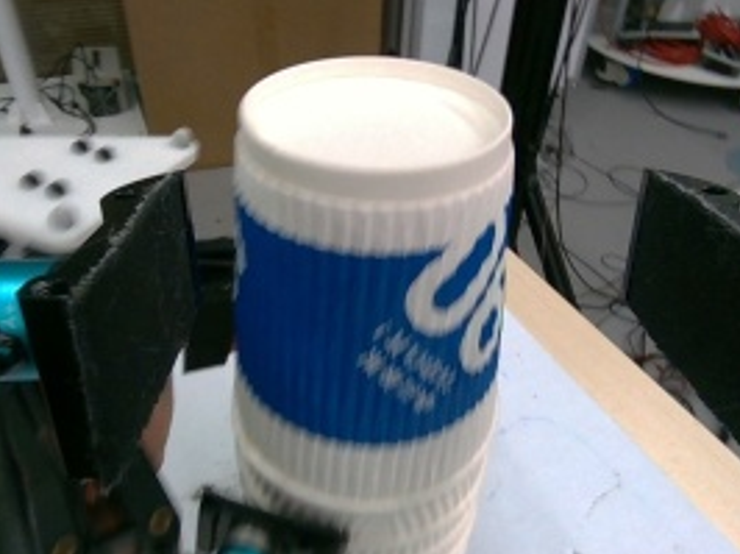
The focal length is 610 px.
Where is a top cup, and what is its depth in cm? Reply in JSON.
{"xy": [374, 135], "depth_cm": 11.9}
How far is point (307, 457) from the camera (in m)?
0.144
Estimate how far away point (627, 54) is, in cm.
253.2
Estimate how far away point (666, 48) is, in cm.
250.1
